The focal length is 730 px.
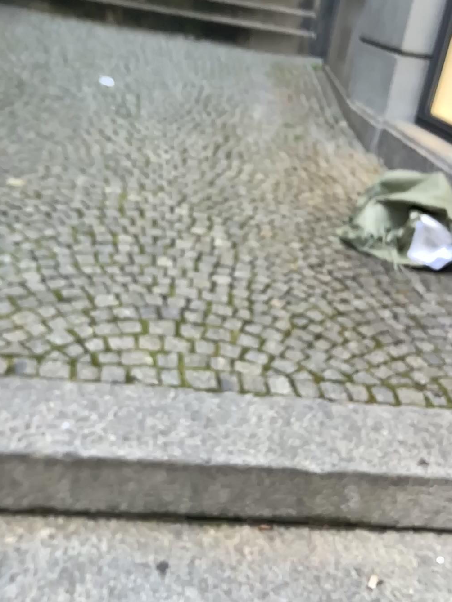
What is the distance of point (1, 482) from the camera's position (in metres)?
1.30

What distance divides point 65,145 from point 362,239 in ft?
4.13

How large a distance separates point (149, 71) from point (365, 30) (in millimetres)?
1173

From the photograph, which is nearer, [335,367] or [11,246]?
[335,367]

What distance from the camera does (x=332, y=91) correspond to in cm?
431

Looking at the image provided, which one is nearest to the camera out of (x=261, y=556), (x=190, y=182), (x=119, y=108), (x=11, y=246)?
(x=261, y=556)

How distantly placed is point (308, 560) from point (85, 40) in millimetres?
3731

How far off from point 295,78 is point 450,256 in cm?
247

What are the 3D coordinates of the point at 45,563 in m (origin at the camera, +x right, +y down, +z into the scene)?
(-0.31, 0.46, 1.27)

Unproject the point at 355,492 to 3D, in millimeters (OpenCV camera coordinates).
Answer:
(256, 378, 1450)

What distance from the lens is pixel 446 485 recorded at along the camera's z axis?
1.47 metres

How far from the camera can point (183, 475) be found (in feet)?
4.46

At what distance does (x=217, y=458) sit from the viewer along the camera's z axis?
4.65 feet

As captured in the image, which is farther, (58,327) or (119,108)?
(119,108)

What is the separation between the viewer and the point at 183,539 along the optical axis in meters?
1.37

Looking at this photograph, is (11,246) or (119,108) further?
(119,108)

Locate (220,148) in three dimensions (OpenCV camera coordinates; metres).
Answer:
(-0.02, -0.67, 3.19)

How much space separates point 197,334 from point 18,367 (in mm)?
442

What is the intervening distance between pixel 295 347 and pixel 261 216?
88 cm

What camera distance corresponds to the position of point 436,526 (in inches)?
59.9

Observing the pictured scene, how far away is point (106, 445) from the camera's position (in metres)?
1.38

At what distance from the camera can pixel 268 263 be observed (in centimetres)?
221

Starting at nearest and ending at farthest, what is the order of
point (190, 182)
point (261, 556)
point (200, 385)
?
point (261, 556) < point (200, 385) < point (190, 182)
